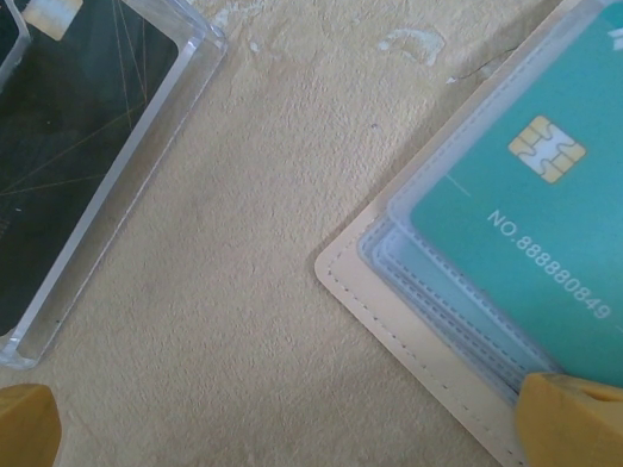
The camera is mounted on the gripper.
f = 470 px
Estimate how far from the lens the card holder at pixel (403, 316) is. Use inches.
4.3 in
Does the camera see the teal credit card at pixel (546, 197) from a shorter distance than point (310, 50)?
yes
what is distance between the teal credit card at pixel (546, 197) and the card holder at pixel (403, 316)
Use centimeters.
3.9 cm
